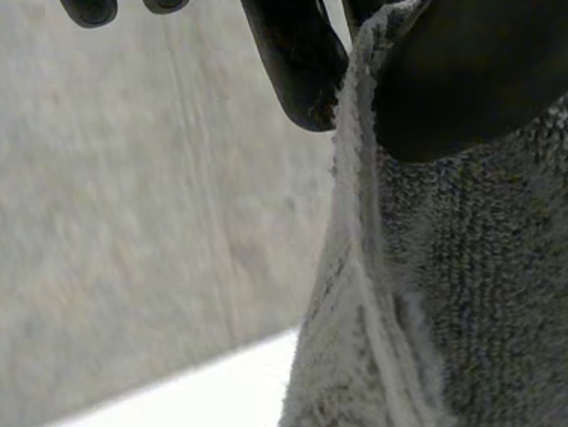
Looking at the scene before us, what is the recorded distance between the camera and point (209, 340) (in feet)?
2.281

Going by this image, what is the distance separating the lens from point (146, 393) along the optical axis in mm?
648

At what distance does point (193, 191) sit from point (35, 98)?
0.186 metres

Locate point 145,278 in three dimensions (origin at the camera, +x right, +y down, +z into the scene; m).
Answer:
(-0.148, 0.070, 0.659)

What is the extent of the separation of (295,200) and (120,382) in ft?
0.927

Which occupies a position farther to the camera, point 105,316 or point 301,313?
point 301,313

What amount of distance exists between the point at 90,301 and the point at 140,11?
31.2cm

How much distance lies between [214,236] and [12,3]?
0.314m

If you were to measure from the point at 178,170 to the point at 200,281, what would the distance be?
0.422ft

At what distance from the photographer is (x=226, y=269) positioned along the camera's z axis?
2.301ft

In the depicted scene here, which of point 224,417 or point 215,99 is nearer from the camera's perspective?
point 224,417

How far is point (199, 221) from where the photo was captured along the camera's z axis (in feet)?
2.245

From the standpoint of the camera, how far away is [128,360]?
25.76 inches

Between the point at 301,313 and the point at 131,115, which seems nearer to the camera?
the point at 131,115

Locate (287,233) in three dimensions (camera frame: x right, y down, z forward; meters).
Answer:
(0.006, 0.024, 0.737)

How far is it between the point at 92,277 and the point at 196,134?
188 mm

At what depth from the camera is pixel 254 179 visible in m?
0.713

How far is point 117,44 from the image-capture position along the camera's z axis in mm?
633

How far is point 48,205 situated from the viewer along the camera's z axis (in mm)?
611

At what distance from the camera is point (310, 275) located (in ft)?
2.469

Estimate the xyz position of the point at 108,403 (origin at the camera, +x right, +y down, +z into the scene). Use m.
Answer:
(-0.180, 0.196, 0.642)
